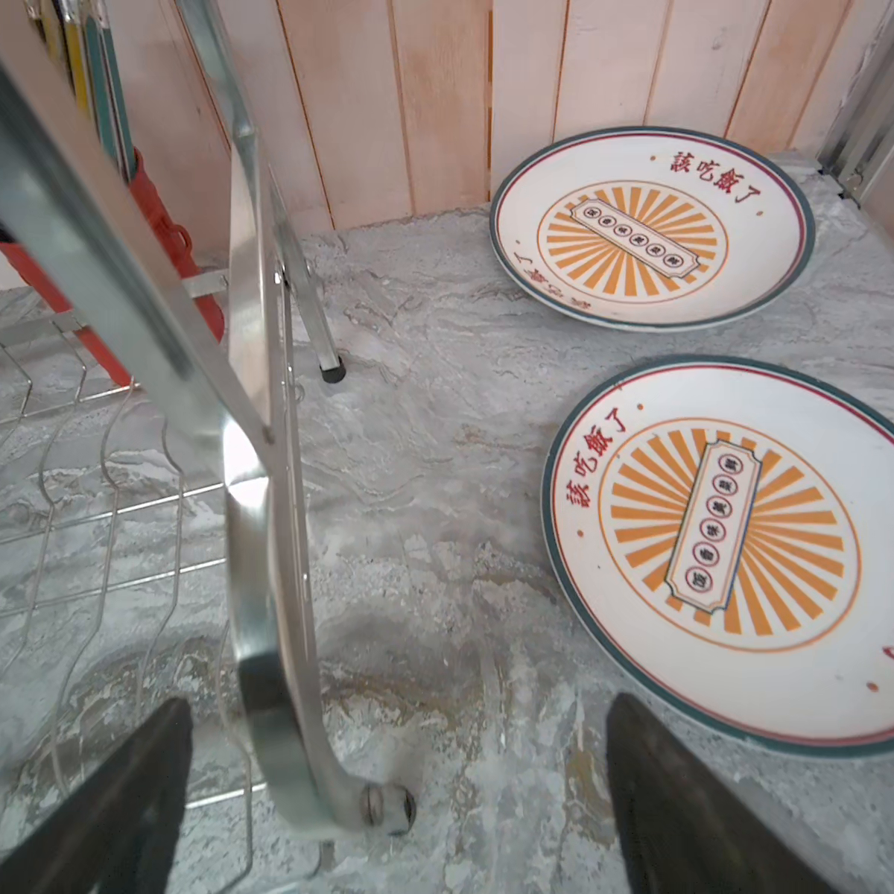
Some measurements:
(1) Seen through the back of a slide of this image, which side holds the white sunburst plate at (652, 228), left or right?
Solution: left
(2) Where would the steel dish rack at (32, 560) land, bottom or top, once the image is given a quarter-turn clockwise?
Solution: top
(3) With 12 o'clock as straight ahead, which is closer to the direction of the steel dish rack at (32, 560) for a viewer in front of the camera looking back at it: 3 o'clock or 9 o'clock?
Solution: 3 o'clock
